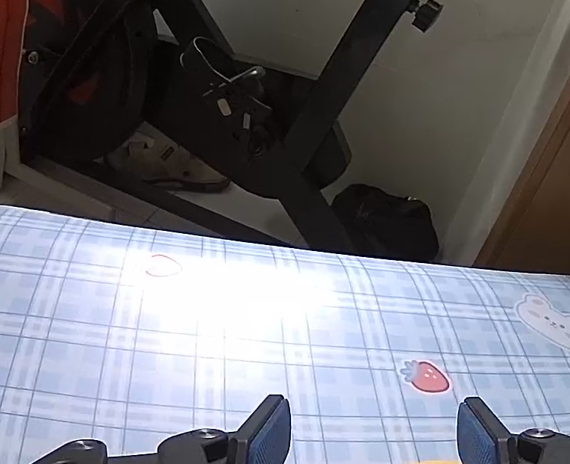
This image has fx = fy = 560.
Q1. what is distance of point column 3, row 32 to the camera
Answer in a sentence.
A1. Point column 3, row 32 has a depth from the camera of 0.83 meters.

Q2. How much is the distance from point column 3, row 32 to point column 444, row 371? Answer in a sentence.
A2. The distance from point column 3, row 32 to point column 444, row 371 is 0.89 meters.

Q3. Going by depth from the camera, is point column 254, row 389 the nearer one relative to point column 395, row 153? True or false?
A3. True.

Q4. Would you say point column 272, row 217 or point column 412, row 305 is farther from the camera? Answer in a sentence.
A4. Of the two, point column 272, row 217 and point column 412, row 305, the farther is point column 272, row 217.

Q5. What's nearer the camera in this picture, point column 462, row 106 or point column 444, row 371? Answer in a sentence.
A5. Looking at point column 462, row 106 and point column 444, row 371, the camera sits closer to point column 444, row 371.

